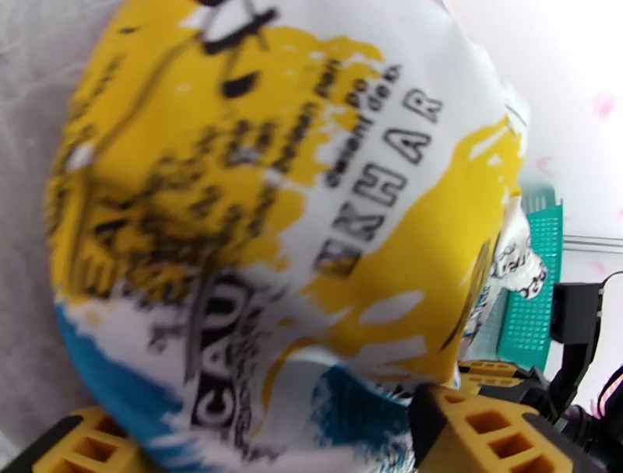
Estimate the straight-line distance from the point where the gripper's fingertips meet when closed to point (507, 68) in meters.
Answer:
0.453

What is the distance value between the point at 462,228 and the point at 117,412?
2.81 inches

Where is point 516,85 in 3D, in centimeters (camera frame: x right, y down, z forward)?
(29.8, -22.0, 33.6)

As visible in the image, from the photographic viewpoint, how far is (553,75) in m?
0.284

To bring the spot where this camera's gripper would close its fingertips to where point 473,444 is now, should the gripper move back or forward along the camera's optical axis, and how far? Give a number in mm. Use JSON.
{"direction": "back", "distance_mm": 36}

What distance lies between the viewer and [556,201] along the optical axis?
525mm

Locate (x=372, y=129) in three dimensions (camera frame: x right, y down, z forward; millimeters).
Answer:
(11, -18, 49)

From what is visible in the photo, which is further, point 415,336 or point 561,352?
point 561,352

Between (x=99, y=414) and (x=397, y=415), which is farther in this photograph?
(x=397, y=415)

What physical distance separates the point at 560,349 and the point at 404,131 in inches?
32.16

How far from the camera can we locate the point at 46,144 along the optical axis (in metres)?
0.062

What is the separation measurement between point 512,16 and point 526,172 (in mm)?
335

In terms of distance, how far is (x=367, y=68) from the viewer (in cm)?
4.7

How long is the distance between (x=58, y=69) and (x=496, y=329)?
0.582 metres

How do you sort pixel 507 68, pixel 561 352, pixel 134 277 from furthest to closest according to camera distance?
1. pixel 561 352
2. pixel 507 68
3. pixel 134 277

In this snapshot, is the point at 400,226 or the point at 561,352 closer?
the point at 400,226

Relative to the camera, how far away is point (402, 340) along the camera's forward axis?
0.213 feet

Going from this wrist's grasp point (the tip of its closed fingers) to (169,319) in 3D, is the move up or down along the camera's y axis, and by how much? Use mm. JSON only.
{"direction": "up", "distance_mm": 36}

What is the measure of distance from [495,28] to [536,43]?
0.195 ft

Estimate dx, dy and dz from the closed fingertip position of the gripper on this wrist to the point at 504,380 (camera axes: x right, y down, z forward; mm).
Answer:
(138, 47, 89)

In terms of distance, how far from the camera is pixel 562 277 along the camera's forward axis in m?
0.614

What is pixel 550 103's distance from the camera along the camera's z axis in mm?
330

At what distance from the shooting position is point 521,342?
17.30 inches

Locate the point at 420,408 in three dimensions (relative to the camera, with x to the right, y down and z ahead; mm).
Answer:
(31, 44, 75)

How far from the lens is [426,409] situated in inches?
2.85

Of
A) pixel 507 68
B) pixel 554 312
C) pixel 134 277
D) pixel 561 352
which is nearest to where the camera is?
pixel 134 277

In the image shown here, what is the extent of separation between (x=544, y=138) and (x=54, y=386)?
2.009ft
